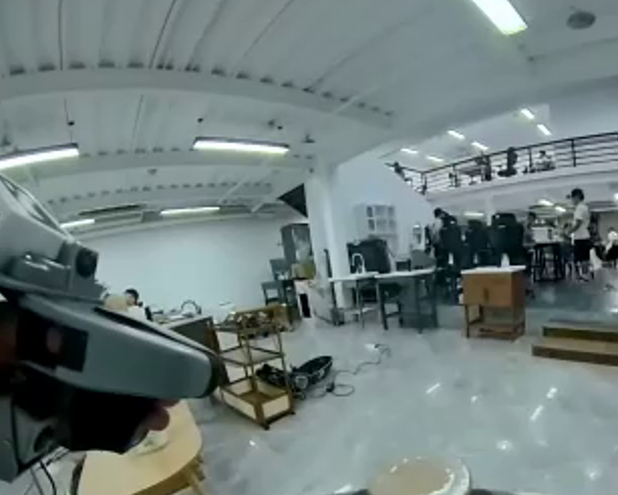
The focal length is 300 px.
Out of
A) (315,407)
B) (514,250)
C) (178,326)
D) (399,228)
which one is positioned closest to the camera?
(315,407)

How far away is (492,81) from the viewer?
9.318 feet

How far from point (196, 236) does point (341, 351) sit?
162.24 inches

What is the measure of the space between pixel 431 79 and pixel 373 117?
91.8cm

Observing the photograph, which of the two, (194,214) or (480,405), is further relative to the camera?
(194,214)

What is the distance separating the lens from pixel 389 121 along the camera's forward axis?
13.037 ft

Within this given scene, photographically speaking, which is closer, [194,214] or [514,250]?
[514,250]

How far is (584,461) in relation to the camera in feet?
2.294

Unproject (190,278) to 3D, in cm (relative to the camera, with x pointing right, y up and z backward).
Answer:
(-226.7, -51.2, -612.6)

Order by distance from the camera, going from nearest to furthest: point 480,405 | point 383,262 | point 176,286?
point 480,405, point 383,262, point 176,286

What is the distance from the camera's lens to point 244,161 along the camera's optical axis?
15.835 feet

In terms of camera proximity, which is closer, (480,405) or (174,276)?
(480,405)

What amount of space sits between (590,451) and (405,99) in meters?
3.881

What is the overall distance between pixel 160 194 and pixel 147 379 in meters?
6.379

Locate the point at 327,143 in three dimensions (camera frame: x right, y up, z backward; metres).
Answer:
(0.218, 1.550, -4.796)

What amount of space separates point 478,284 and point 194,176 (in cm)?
485.7

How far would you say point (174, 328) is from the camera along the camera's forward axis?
2.341m

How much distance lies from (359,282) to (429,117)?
2440 mm

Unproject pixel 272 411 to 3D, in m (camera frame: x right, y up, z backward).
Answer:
(-0.303, -1.069, -1.940)

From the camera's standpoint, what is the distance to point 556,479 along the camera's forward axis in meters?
0.685

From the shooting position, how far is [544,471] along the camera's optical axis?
2.475 ft

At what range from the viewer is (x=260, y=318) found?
208.5cm

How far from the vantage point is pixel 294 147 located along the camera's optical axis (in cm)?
488.7
